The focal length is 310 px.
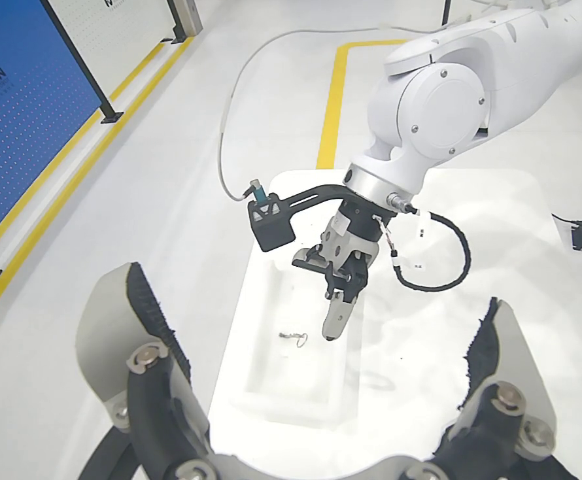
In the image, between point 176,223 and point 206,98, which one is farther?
point 206,98

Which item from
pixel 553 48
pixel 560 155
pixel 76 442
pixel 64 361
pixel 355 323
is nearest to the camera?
pixel 553 48

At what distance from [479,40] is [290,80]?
246.8 cm

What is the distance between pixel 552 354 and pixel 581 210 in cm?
134.4

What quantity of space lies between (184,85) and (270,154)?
1.36 metres

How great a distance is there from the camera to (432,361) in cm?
44.8

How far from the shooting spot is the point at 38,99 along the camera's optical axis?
2.02 meters

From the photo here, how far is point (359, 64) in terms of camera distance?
2.51m

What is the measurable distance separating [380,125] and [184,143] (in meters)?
2.10

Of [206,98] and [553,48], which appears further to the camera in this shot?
[206,98]

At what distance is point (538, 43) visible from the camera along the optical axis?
27.1 centimetres

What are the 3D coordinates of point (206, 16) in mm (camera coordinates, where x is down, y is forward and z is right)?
(-2637, 3962, -988)

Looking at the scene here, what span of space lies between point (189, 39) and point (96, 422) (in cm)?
368.7

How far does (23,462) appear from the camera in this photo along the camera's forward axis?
1.01 m

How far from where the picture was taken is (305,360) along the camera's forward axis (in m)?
0.47

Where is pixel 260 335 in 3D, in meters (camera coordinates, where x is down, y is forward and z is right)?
(0.157, 0.510, -0.051)

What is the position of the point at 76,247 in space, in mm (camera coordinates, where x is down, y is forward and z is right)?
(40, 1712, -1142)

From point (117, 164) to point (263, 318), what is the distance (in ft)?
6.77

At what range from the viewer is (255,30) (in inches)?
131.95

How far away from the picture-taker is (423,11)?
3.00m

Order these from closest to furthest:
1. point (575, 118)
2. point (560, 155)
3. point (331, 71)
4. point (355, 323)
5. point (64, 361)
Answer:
point (355, 323), point (64, 361), point (560, 155), point (575, 118), point (331, 71)

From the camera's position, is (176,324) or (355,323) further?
(176,324)

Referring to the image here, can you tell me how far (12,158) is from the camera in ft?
6.10
